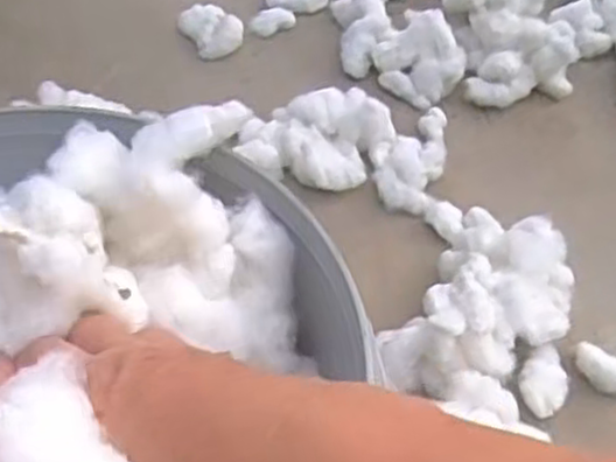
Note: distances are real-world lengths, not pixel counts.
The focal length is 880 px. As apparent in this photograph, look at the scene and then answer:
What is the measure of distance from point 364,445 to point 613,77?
38.91 inches

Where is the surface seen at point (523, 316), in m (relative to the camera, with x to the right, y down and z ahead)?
(0.184, 0.074, 0.774)

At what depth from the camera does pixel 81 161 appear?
0.379m

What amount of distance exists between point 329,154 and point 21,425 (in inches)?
27.90

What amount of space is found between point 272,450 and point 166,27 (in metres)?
1.009

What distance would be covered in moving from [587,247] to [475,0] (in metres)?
0.389

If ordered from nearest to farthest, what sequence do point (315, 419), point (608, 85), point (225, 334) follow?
point (315, 419) < point (225, 334) < point (608, 85)

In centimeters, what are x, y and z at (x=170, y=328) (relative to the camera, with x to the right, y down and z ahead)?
(-5.7, 4.1, 36.5)

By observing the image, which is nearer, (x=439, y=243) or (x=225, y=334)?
(x=225, y=334)

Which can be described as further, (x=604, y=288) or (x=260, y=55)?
(x=260, y=55)

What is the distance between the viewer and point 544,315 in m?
0.783

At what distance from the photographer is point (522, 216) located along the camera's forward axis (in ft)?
3.004

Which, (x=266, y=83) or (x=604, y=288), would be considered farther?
(x=266, y=83)

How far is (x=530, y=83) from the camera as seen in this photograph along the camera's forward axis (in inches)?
42.06

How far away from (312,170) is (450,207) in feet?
0.484

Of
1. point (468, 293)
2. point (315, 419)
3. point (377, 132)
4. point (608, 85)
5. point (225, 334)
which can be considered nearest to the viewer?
point (315, 419)

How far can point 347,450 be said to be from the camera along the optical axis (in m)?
0.233

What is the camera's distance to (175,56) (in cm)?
113.8

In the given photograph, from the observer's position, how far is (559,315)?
0.790m

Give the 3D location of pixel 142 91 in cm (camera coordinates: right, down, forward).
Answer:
(-20.8, -17.6, 110.0)

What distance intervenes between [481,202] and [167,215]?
0.603 metres

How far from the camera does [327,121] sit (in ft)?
3.190

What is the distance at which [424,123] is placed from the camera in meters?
1.029
